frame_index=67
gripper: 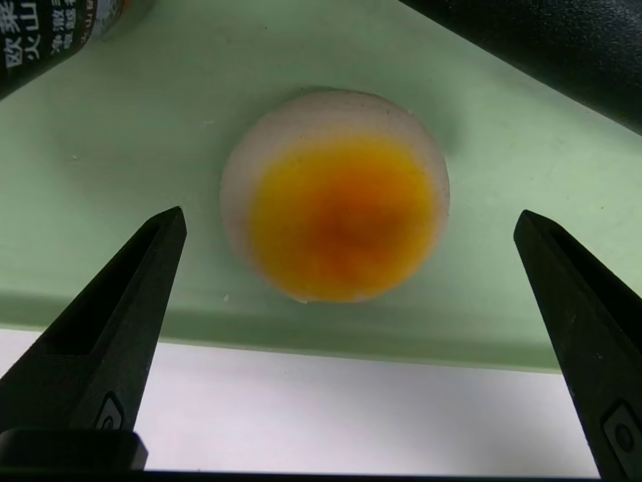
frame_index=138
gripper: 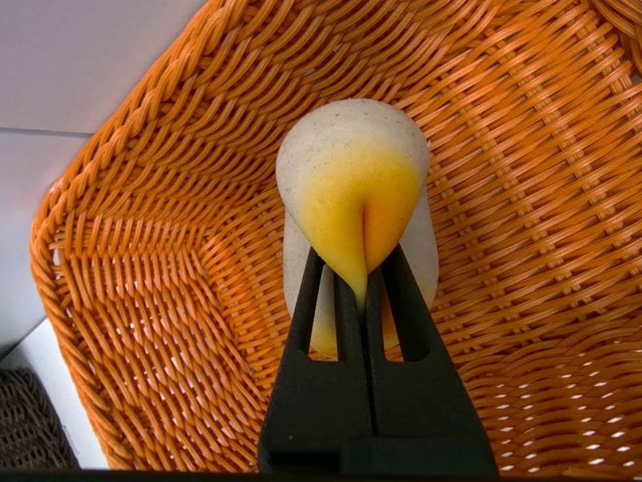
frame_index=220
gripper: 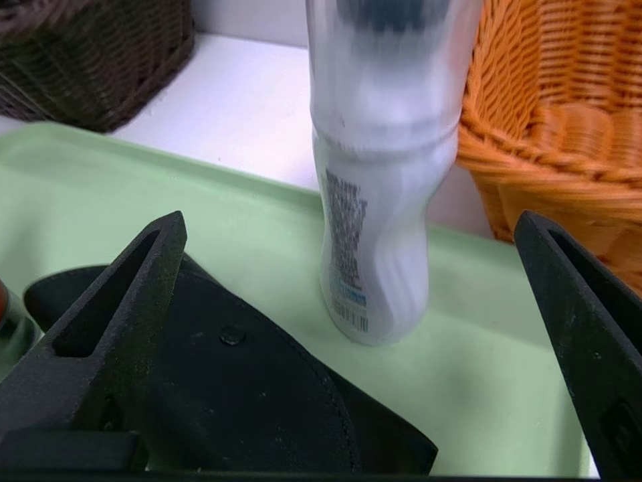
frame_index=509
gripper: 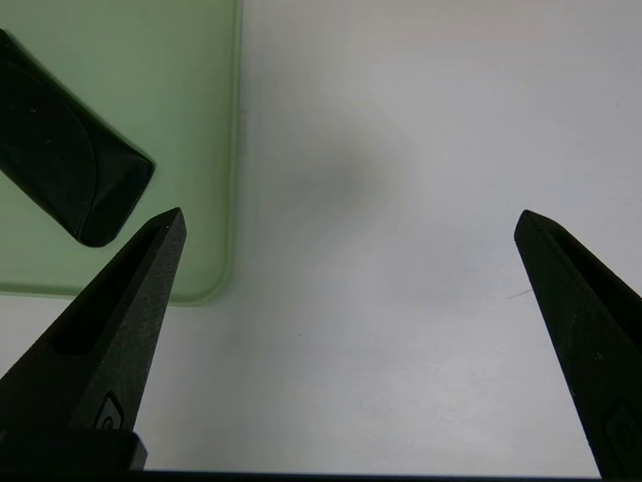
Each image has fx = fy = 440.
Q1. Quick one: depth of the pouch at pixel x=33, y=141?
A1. In this image, the depth of the pouch at pixel x=33, y=141 is roughly 28.6 centimetres.

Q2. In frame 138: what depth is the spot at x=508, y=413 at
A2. Looking through the camera, the spot at x=508, y=413 is about 16.2 centimetres away.

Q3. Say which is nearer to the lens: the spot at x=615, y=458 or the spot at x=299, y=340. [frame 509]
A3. Checking the spot at x=615, y=458 against the spot at x=299, y=340, the one with less depth is the spot at x=615, y=458.

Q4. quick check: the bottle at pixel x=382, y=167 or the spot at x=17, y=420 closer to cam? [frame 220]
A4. When the bottle at pixel x=382, y=167 and the spot at x=17, y=420 are compared by distance to the camera, the closer is the spot at x=17, y=420.

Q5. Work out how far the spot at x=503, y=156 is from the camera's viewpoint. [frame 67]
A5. The spot at x=503, y=156 lies at roughly 15.0 centimetres from the camera.

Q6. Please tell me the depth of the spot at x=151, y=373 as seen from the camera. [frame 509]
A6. The distance from the camera to the spot at x=151, y=373 is 31.6 centimetres.

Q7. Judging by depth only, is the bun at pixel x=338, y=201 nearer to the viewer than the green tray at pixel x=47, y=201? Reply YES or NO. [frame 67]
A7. YES.

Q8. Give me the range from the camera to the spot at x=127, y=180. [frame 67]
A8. The spot at x=127, y=180 lies at roughly 14.4 centimetres from the camera.

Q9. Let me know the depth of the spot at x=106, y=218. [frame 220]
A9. The spot at x=106, y=218 is at a depth of 25.9 centimetres.

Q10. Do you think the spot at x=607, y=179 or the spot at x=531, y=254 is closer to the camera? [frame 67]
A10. Of the two, the spot at x=607, y=179 and the spot at x=531, y=254, the one nearest the camera is the spot at x=531, y=254.

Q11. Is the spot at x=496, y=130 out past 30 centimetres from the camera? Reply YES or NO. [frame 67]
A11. NO.

